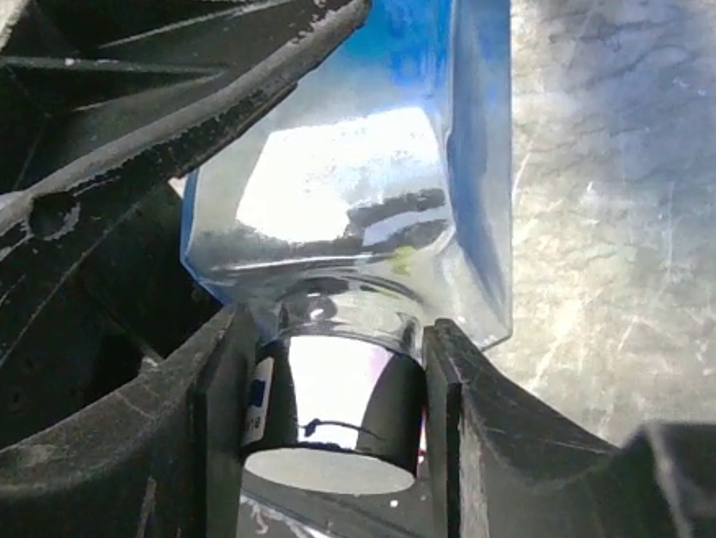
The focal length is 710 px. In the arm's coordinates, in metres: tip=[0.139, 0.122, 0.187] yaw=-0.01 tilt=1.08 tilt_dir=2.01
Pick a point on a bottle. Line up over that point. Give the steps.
Bottle: at (335, 203)
Spot straight below the gripper: (640, 305)
Offset right in the image ≈ 0.014 m, after correcting for the viewing angle (in raw pixels, the point is left of the landing spot)
Offset up in the image ≈ 0.025 m
Image right, in the arm's axes = (cos(yaw), sin(yaw)) = (cos(-0.01), sin(-0.01)) = (1.000, -0.010)
Image up, in the arm's axes = (-sin(yaw), cos(yaw)) = (0.010, 1.000)
Move = offset right * image right + offset up * image up = 0.014 * (1.000, -0.010) + 0.025 * (0.010, 1.000) = (0.014, 0.025) m
Target = tip + move = (0.139, 0.122) + (0.014, 0.025) = (0.153, 0.147) m
Distance to move = sqrt(0.014^2 + 0.025^2) = 0.029 m
Lined up to begin with (within 0.02 m)? 0.029 >= 0.02, so no
